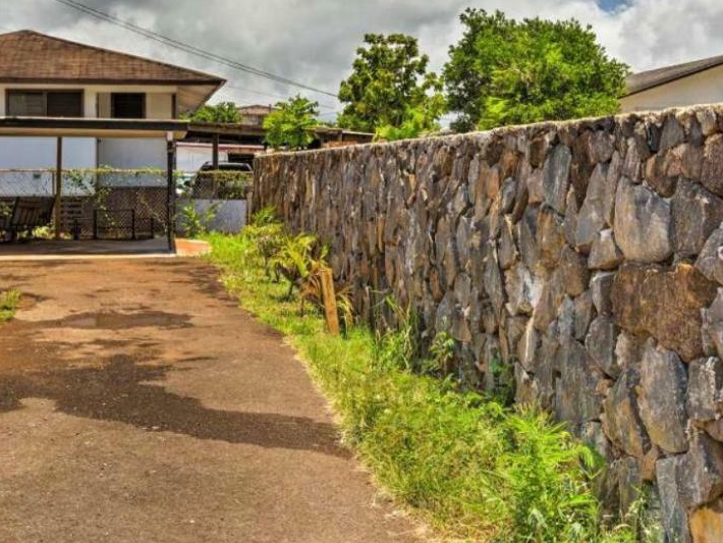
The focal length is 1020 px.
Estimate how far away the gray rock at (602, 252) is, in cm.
476.6
